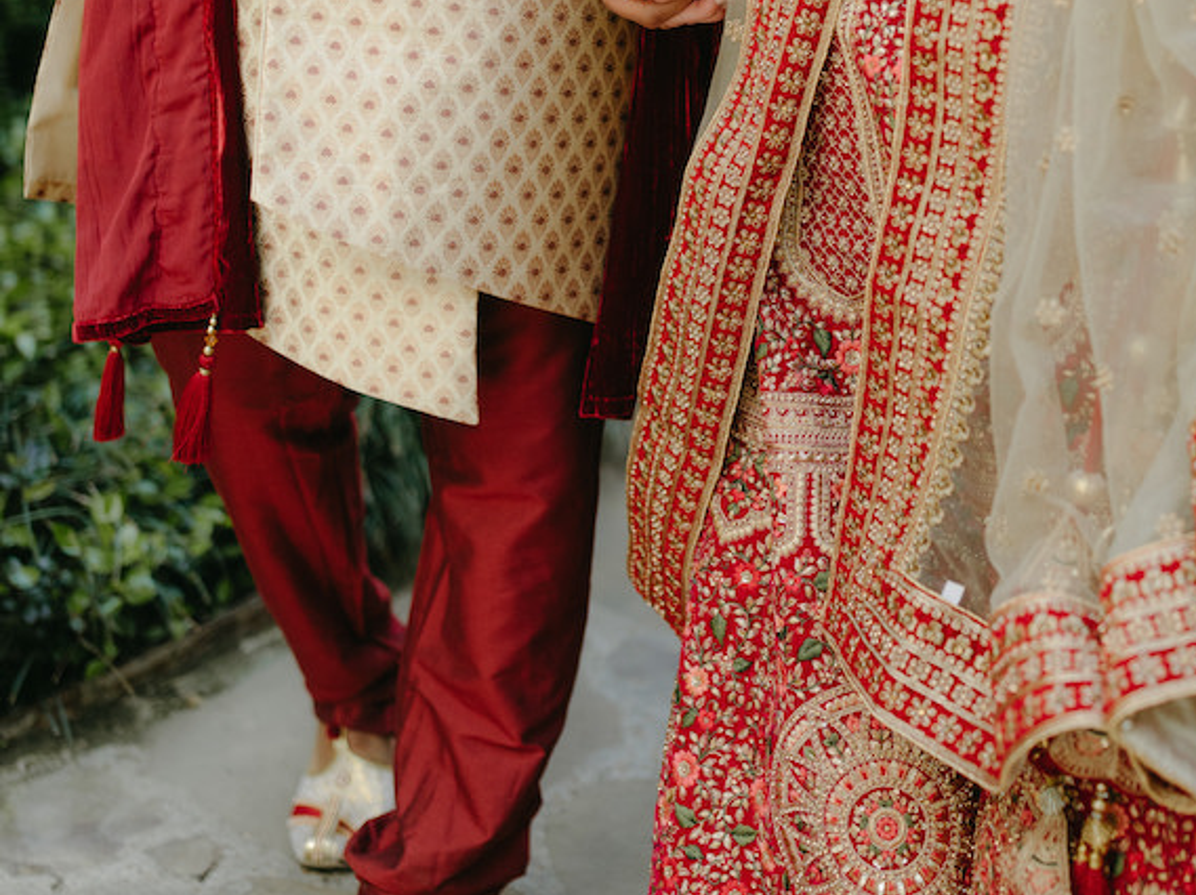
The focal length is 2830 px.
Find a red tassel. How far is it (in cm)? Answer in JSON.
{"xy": [196, 406], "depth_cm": 197.3}
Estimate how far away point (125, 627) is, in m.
2.512
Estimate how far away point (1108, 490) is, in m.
1.530
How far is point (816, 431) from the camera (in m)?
1.750
